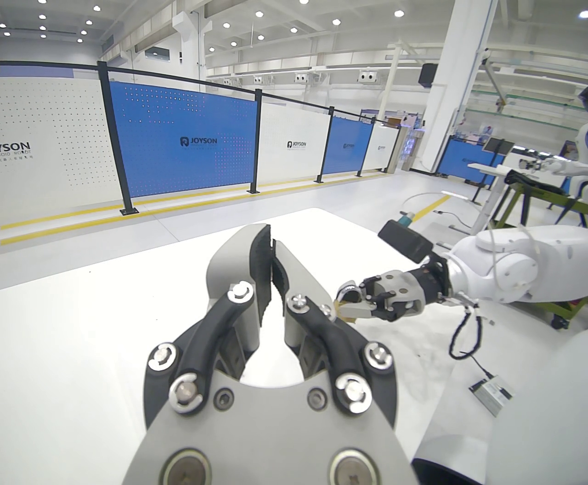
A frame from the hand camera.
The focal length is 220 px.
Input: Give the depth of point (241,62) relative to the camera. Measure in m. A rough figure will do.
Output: approximately 6.36 meters
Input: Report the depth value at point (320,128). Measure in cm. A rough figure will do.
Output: approximately 321 centimeters
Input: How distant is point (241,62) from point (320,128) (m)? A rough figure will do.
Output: approximately 5.19 meters
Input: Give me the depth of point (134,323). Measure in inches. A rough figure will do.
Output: approximately 14 inches
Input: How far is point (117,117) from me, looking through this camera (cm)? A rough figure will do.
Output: approximately 162 centimeters
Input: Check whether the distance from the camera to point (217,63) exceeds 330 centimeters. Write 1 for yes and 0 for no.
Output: 1
